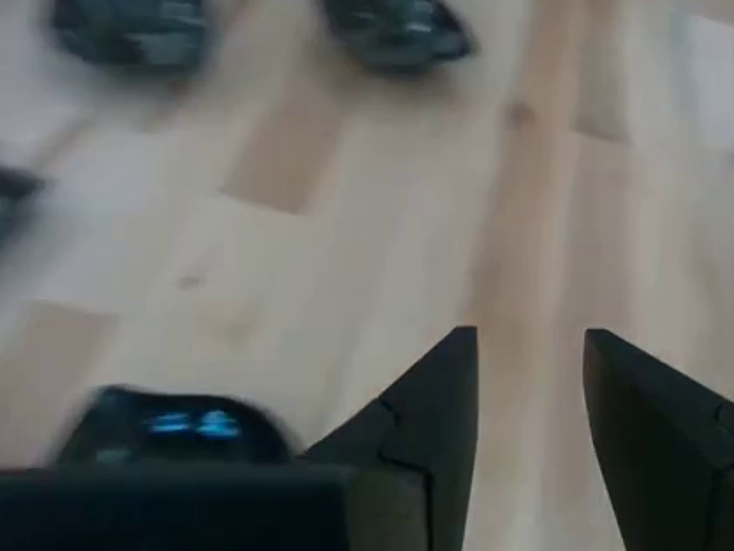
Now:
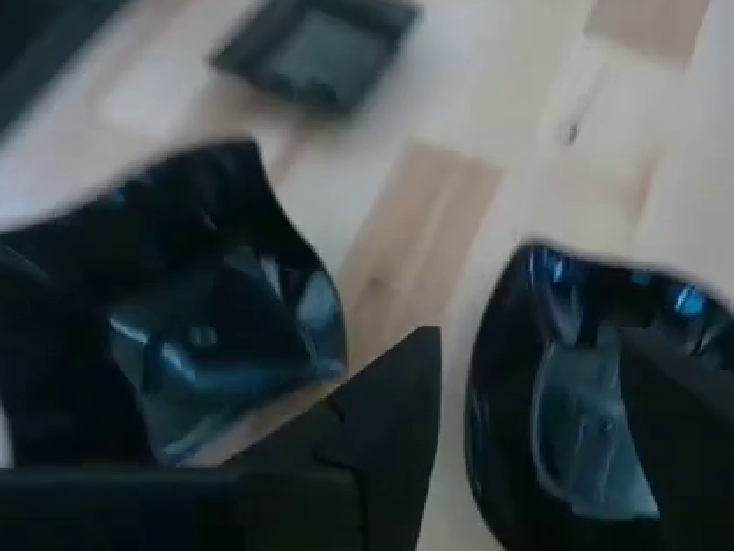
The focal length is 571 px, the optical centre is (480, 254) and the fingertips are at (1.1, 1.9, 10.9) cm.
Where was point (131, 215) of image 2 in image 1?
out of view
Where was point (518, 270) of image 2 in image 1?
[93, 414]
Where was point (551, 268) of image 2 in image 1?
[127, 409]
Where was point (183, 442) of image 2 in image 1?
out of view
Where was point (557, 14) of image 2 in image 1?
[193, 177]
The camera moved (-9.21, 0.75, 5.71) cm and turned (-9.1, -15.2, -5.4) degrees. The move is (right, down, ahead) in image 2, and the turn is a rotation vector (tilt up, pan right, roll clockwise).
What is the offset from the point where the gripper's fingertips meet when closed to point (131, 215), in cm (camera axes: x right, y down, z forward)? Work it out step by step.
Same point in image 1: out of view, so can't triangulate
Estimated depth ≈ 17.2 cm
Right of the camera = (x - centre x) * depth / focal length = (131 - 480) * 17.2 / 571 = -10.5 cm
Down from the camera = (y - centre y) * depth / focal length = (215 - 254) * 17.2 / 571 = -1.2 cm
Offset = (right, down, depth) - fingertips = (-10.5, -1.2, 17.2) - (1.1, 1.9, 10.9) = (-11.6, -3.1, 6.3) cm
Is that point where the fingertips would close? no
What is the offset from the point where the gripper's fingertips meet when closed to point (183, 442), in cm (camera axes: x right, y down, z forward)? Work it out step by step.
Same point in image 1: out of view, so can't triangulate
Estimated depth ≈ 14.7 cm
Right of the camera = (x - centre x) * depth / focal length = (183 - 480) * 14.7 / 571 = -7.6 cm
Down from the camera = (y - centre y) * depth / focal length = (442 - 254) * 14.7 / 571 = 4.8 cm
Offset = (right, down, depth) - fingertips = (-7.6, 4.8, 14.7) - (1.1, 1.9, 10.9) = (-8.7, 2.9, 3.8) cm
Is that point where the fingertips would close? no
